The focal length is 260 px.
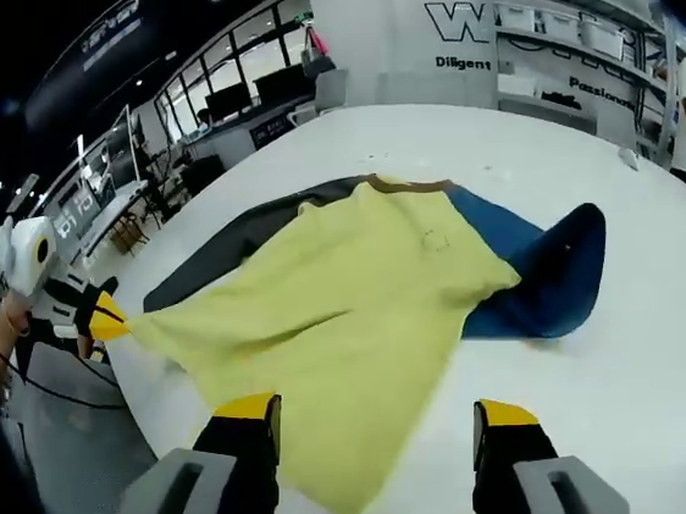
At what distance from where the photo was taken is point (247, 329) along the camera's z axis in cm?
24.1

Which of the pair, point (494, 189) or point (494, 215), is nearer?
point (494, 215)

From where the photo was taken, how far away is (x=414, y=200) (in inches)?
12.78

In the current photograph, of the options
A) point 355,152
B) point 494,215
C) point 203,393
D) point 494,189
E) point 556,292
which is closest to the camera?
point 556,292

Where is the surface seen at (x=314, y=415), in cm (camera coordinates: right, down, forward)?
(-2.5, 11.8, 16.7)

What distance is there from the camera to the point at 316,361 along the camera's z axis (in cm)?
20.1

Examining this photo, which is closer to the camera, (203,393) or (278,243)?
(203,393)

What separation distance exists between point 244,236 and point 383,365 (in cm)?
29.1

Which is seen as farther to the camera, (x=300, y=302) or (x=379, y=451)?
(x=300, y=302)

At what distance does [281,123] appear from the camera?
7.063 feet

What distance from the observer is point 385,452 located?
0.444ft

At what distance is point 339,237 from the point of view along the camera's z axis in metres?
0.311

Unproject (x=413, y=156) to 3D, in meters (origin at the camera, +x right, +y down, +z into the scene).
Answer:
(0.131, -0.198, 0.462)

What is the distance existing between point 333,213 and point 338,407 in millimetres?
253

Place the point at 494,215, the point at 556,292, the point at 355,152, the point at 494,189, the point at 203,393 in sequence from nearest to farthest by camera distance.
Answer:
the point at 556,292 < the point at 203,393 < the point at 494,215 < the point at 494,189 < the point at 355,152

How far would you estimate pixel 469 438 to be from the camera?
12.7 cm

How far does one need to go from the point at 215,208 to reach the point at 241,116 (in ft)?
8.344

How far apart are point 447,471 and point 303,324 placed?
0.575 feet

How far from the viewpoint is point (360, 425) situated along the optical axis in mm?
154

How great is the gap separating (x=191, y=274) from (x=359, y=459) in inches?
13.92

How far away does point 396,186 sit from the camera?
0.358m

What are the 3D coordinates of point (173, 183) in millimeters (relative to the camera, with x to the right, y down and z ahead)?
(-2887, -1308, 3575)

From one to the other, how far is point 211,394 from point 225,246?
9.42 inches
